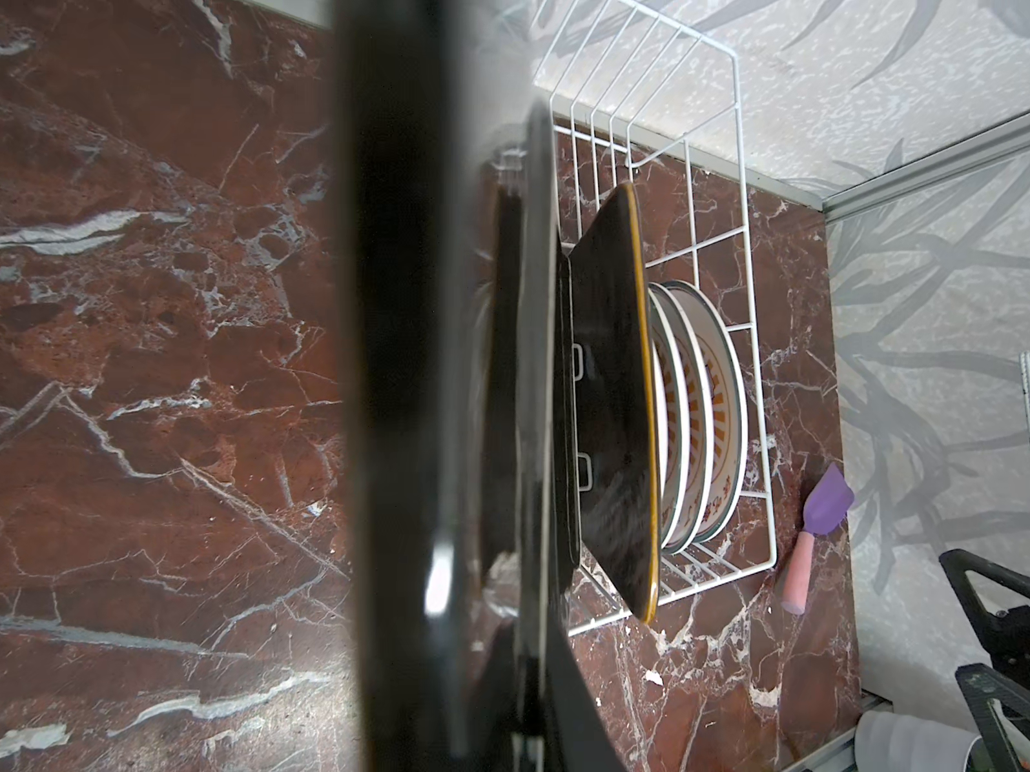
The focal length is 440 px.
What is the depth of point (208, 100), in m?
0.315
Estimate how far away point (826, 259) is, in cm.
67.8
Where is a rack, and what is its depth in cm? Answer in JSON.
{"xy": [619, 60], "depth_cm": 44.5}
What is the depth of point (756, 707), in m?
0.525
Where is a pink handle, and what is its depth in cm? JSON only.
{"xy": [800, 563], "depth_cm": 55.6}
